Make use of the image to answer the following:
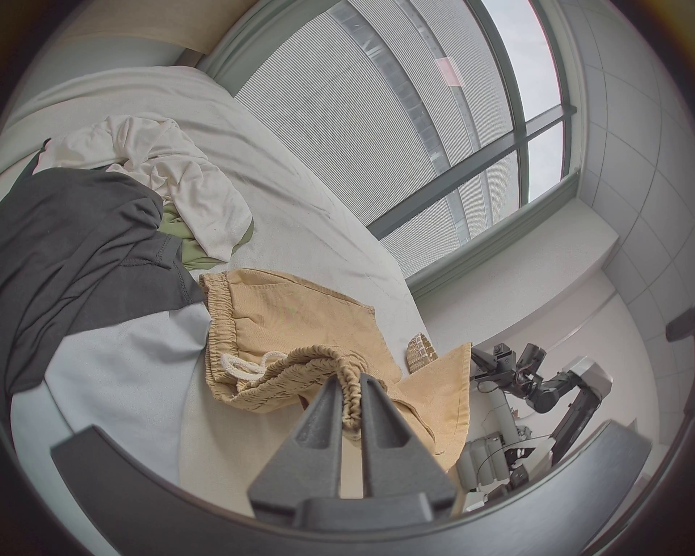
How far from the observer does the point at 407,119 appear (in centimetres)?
94.1

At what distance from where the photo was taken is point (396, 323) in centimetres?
74.0

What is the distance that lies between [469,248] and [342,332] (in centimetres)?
181.3

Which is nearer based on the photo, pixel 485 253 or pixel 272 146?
pixel 272 146

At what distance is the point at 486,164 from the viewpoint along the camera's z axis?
1.098 meters

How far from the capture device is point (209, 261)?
22.2 centimetres

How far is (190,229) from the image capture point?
0.195 meters

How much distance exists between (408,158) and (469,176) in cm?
50.9

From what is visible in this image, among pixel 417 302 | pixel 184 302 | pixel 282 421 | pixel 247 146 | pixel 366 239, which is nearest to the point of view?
pixel 184 302

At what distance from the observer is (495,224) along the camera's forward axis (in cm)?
155.9

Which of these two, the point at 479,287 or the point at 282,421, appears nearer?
the point at 282,421

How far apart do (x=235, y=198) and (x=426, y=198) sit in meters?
1.399

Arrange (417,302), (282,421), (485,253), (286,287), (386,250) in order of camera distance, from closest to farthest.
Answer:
1. (282,421)
2. (286,287)
3. (386,250)
4. (485,253)
5. (417,302)

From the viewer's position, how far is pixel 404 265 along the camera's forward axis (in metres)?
1.836

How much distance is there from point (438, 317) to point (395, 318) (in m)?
1.482

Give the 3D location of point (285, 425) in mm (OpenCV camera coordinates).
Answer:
(-75, 179, 186)

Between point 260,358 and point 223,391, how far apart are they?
0.054 metres

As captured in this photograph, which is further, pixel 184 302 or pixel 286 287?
pixel 286 287

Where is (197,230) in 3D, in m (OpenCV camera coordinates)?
(-0.195, -0.063, 0.201)

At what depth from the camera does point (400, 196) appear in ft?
4.580

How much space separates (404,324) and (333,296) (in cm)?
51.3

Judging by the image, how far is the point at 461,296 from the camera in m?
1.880

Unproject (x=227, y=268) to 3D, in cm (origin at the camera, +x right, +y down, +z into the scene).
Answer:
(-17.6, -1.5, 24.9)
